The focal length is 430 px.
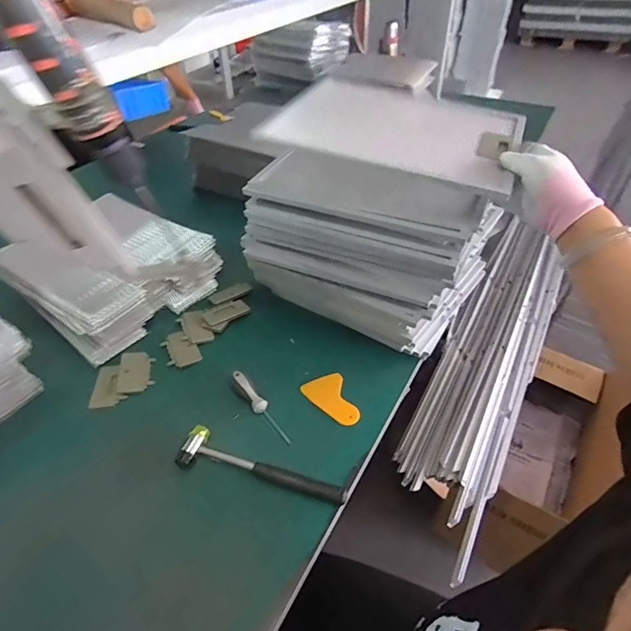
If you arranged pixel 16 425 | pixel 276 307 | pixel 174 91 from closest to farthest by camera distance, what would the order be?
pixel 16 425 < pixel 276 307 < pixel 174 91

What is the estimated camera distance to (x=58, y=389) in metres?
0.701

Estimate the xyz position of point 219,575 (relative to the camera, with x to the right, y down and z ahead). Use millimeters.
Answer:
(-145, 396, 651)

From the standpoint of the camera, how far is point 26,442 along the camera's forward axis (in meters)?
0.621

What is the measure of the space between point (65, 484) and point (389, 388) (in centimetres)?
51.0

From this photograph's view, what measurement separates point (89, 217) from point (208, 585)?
567 millimetres

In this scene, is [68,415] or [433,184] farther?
[68,415]

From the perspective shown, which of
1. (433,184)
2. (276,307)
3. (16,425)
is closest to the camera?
(433,184)

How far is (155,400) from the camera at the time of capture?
71.5 centimetres

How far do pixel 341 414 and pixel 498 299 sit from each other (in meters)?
0.619

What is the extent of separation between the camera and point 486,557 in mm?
921

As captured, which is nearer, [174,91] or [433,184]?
[433,184]

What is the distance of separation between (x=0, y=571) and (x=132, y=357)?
33.9cm

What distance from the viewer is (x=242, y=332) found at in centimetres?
80.1

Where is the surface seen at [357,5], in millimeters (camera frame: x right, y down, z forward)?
(158, -1180, 1630)

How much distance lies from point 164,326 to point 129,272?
0.457 metres

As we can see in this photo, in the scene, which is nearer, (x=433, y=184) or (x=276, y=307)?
(x=433, y=184)

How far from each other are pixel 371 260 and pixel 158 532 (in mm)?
524

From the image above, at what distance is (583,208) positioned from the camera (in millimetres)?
466

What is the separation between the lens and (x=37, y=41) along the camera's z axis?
0.248m

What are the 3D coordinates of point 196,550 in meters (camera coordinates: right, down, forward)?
(-0.184, 0.361, 0.659)

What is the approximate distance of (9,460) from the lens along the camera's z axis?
59.7 cm

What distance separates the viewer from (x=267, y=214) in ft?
2.201
